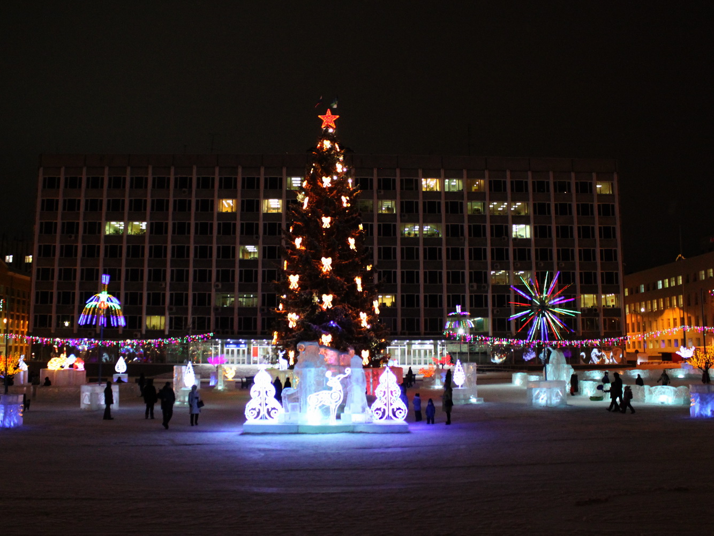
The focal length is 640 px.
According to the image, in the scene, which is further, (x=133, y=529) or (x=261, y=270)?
(x=261, y=270)

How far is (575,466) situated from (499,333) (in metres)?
57.7

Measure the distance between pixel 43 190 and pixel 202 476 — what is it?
67.4m

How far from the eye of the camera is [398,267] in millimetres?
69256

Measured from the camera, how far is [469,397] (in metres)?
28.7

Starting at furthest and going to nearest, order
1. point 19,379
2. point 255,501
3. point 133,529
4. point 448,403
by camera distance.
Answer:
point 19,379
point 448,403
point 255,501
point 133,529

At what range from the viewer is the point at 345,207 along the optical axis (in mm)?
31245

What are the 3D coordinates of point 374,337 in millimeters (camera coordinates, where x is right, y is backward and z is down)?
(849, -31046, 3350)

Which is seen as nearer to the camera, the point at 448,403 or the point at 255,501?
the point at 255,501

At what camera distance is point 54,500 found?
9.22m

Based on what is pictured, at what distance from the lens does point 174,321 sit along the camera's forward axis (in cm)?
6767

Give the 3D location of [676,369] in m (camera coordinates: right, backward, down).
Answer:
(21.00, -42.78, 6.68)

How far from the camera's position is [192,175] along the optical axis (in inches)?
2749

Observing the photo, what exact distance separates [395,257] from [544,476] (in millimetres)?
58654

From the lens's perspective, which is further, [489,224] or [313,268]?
[489,224]

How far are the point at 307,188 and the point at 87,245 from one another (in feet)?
150

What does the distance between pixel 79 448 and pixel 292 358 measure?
16597 millimetres

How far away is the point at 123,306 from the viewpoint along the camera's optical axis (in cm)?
6760

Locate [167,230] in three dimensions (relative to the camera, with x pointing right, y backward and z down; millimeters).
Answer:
(-20572, -69137, -4100)

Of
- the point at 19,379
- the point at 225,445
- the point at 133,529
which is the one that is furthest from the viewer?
the point at 19,379

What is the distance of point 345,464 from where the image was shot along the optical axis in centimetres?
1237

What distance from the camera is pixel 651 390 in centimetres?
2711

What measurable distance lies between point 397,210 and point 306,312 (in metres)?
41.6
